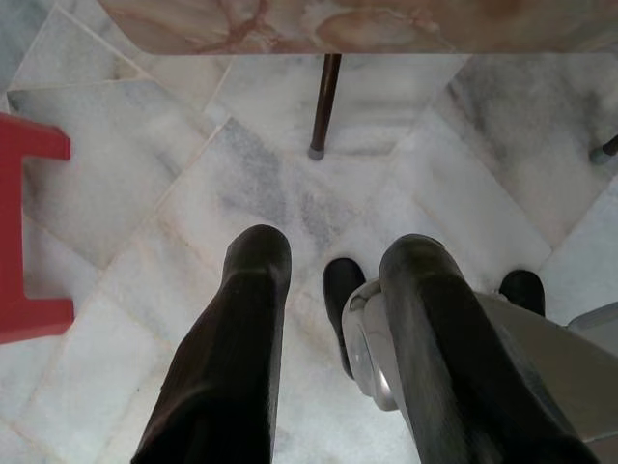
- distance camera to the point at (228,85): 64.8cm
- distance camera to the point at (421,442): 7.7cm
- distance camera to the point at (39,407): 64.6cm
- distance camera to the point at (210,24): 33.8cm
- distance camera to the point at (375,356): 27.9cm
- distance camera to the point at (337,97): 64.4cm
